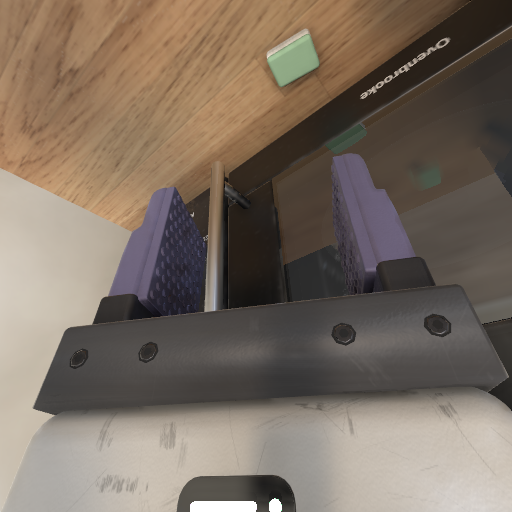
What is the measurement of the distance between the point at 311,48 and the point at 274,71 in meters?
0.03

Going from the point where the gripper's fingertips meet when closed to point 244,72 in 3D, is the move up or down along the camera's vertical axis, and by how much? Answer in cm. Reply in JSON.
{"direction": "up", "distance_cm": 13.3}

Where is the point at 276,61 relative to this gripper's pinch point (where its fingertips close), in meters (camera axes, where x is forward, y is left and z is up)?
(0.104, -0.014, 0.130)

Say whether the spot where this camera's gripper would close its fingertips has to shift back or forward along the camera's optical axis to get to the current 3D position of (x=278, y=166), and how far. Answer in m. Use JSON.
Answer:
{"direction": "forward", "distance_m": 0.142}

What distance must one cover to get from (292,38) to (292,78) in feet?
0.09

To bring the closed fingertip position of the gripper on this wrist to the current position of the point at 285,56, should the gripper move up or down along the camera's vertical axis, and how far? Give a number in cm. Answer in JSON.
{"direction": "up", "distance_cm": 13.2}

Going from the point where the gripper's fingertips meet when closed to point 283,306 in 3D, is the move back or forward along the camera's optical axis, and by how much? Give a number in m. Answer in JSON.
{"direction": "back", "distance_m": 0.061}

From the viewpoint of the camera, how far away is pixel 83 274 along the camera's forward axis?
1064mm

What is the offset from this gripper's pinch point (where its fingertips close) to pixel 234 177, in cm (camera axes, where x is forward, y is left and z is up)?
(18.3, 2.4, 6.1)

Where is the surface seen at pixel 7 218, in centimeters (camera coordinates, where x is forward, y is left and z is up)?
(94.4, 77.8, 11.7)

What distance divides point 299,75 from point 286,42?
25 mm

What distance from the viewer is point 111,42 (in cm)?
23.1

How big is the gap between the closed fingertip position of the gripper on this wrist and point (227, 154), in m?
0.21

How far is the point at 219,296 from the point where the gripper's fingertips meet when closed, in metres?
0.08

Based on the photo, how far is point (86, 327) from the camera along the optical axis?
77mm

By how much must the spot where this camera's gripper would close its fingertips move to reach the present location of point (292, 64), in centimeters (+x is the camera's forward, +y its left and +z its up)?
(10.6, -2.7, 12.9)

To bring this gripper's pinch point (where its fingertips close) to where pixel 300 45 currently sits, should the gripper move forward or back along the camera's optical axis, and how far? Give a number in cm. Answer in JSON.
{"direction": "forward", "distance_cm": 9.5}

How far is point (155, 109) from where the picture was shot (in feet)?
0.91

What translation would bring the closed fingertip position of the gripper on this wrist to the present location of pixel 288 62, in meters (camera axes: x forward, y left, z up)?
(0.105, -0.023, 0.130)

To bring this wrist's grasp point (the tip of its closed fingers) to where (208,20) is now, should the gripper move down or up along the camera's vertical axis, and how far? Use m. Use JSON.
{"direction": "up", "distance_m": 0.152}
